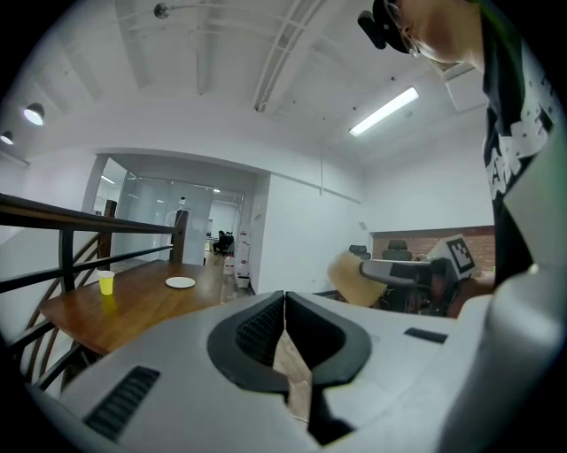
closest to lens, the plate at (180, 281) or the surface at (304, 196) = plate at (180, 281)
the surface at (289, 193) camera depth (feet) = 7.6
est. distance the surface at (257, 249) to the plate at (180, 281) (feet) = 5.9
